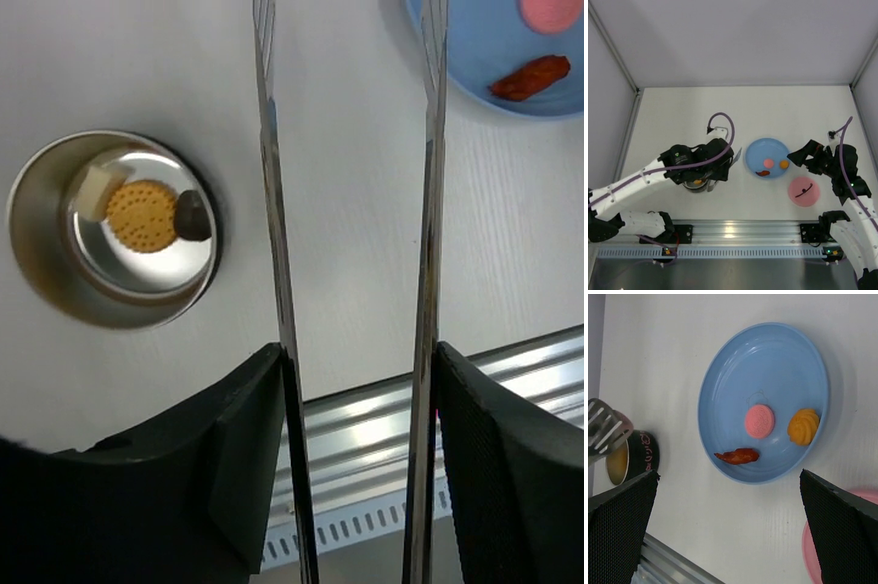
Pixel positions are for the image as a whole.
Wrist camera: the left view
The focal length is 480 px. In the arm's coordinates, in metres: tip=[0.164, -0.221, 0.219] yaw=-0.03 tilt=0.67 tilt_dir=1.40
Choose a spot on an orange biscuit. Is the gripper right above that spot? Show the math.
Orange biscuit: pixel (141, 217)
Where the gripper would land: (328, 261)
Gap right in the picture ≈ -0.126 m
Gap up in the picture ≈ 0.035 m
Picture right, in the arm's axes = (cos(yaw), sin(yaw)) = (cos(-0.03), sin(-0.03)) = (1.000, -0.030)
Picture up, in the arm's axes = (-sin(yaw), cos(yaw)) = (0.030, 1.000)
Move = gap right × picture right + gap up × picture up = -0.126 × (1.000, -0.030) + 0.035 × (0.030, 1.000) = (-0.125, 0.039) m
New position = tip + move = (0.164, -0.221) + (-0.125, 0.039) = (0.039, -0.182) m
Distance to move = √((-0.125)² + 0.039²) = 0.131 m
Lined up (within 0.02 m)? 0.131 ≥ 0.02, so no
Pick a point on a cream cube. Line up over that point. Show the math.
Cream cube: pixel (95, 186)
Where the gripper would land: (328, 261)
Gap right in the picture ≈ -0.150 m
Gap up in the picture ≈ 0.056 m
Picture right, in the arm's axes = (cos(yaw), sin(yaw)) = (cos(-0.03), sin(-0.03)) = (1.000, -0.030)
Picture up, in the arm's axes = (-sin(yaw), cos(yaw)) = (0.030, 1.000)
Move = gap right × picture right + gap up × picture up = -0.150 × (1.000, -0.030) + 0.056 × (0.030, 1.000) = (-0.148, 0.060) m
New position = tip + move = (0.164, -0.221) + (-0.148, 0.060) = (0.016, -0.161) m
Distance to move = √((-0.148)² + 0.060²) = 0.160 m
Lined up before the move (within 0.02 m)? 0.160 ≥ 0.02, so no
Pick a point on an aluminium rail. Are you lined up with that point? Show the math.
Aluminium rail: pixel (567, 365)
Where the gripper would land: (328, 261)
Gap right in the picture ≈ 0.195 m
Gap up in the picture ≈ -0.089 m
Picture right, in the arm's axes = (cos(yaw), sin(yaw)) = (cos(-0.03), sin(-0.03)) = (1.000, -0.030)
Picture up, in the arm's axes = (-sin(yaw), cos(yaw)) = (0.030, 1.000)
Move = gap right × picture right + gap up × picture up = 0.195 × (1.000, -0.030) + (-0.089) × (0.030, 1.000) = (0.192, -0.095) m
New position = tip + move = (0.164, -0.221) + (0.192, -0.095) = (0.356, -0.316) m
Distance to move = √(0.192² + (-0.095)²) = 0.214 m
Lined up (within 0.02 m)? 0.214 ≥ 0.02, so no
